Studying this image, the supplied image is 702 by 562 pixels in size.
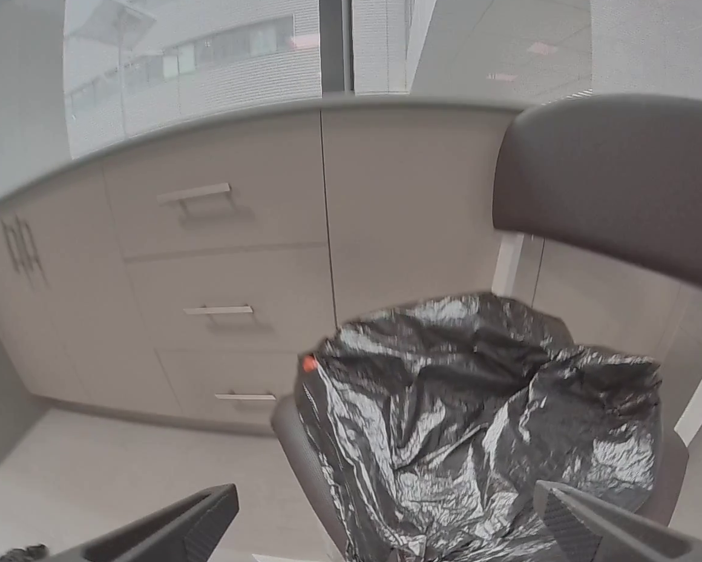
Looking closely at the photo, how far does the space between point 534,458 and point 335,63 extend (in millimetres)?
979

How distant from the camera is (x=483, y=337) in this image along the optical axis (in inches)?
11.47

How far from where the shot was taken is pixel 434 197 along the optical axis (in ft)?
1.61

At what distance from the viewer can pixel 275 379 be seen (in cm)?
66.4

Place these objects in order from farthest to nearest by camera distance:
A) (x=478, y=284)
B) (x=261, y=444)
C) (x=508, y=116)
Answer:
(x=261, y=444) → (x=478, y=284) → (x=508, y=116)

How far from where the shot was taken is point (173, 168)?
516 mm

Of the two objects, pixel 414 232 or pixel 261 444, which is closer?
pixel 414 232

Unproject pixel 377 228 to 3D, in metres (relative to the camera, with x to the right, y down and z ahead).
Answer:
(0.043, -0.087, 0.522)

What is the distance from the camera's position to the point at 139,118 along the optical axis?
92.2cm

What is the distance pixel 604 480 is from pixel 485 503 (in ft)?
0.35

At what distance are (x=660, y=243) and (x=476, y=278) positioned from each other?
31.2 centimetres

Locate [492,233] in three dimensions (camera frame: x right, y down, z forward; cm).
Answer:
(23.7, -8.5, 49.8)

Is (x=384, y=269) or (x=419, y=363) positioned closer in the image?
(x=419, y=363)

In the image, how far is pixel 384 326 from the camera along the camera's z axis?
330mm

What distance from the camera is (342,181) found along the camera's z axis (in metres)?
0.50

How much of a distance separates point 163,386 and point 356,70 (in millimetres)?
1040

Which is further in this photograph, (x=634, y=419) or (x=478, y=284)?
(x=478, y=284)

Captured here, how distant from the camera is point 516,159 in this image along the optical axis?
1.299 ft

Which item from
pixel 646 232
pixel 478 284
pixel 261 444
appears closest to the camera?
pixel 646 232

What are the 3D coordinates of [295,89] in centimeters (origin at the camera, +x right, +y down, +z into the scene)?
(-18.1, -60.6, 92.9)

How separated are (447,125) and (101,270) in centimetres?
74.6

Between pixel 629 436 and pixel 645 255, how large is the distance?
0.20 m

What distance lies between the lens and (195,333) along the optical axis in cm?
64.1
